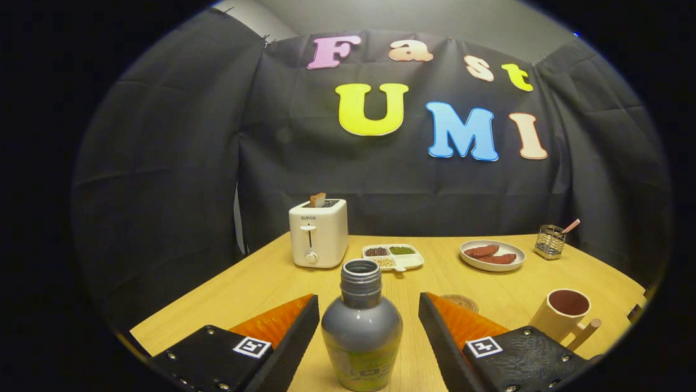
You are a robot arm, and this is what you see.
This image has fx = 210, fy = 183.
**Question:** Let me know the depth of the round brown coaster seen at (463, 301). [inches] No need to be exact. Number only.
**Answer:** 11

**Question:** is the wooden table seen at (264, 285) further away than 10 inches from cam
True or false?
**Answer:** true

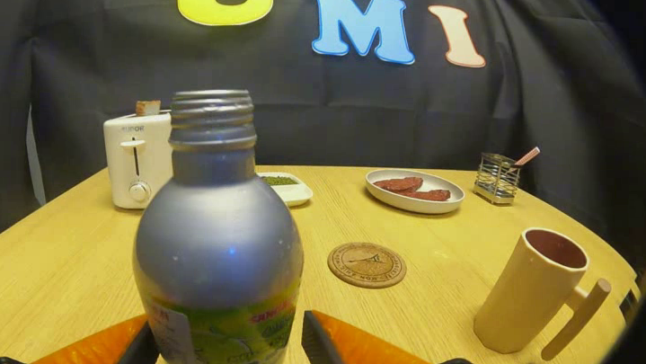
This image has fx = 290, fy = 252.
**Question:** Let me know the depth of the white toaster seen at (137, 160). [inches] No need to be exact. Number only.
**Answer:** 13

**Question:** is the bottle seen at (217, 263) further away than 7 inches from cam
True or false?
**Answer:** false

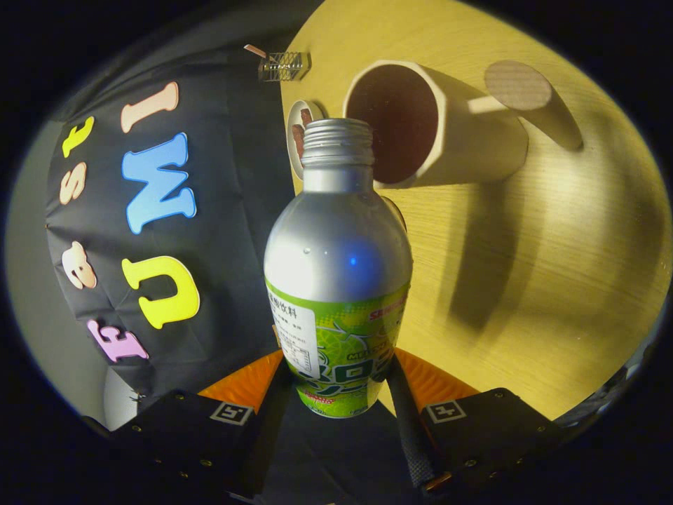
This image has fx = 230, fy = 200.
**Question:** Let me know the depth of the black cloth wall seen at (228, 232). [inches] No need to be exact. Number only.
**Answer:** 26

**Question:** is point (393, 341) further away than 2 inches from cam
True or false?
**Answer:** true

